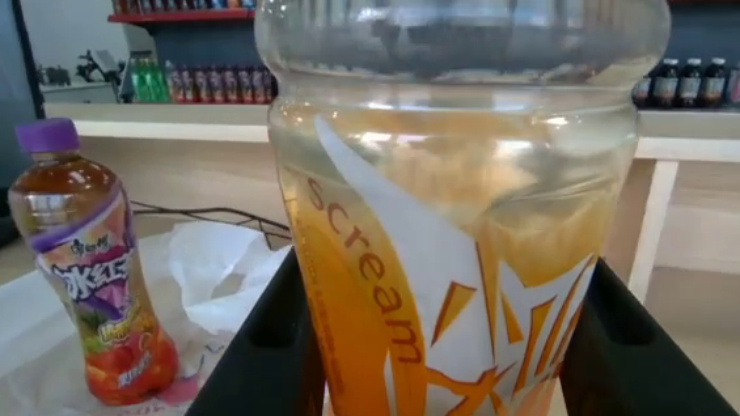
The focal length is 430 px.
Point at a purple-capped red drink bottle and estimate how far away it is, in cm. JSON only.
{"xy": [101, 314], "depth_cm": 30.6}
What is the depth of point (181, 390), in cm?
35.2
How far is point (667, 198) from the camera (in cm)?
37.6
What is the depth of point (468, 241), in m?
0.064
